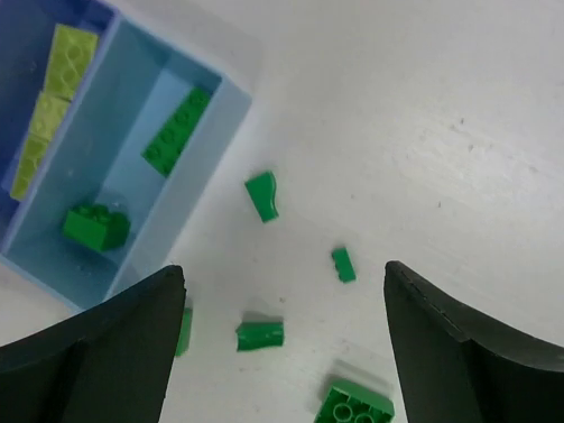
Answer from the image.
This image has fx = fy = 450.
Checking the spot at (92, 93) against the spot at (330, 367), the farther from the camera turns out to be the spot at (330, 367).
Measured from the camera, the farther of the light blue bin at pixel (151, 77) and the spot at (123, 337) is the light blue bin at pixel (151, 77).
The photo places the purple-blue bin at pixel (0, 77) at a depth of 30 cm.
The green bricks at pixel (354, 414) and the purple-blue bin at pixel (0, 77) sit about 33 cm from each other.
The green bricks at pixel (354, 414) have a depth from the camera of 30 cm.
The distance from the camera to the spot at (248, 104) is 31 cm.
From where the picture was taken, the spot at (377, 38) is about 30 cm away.
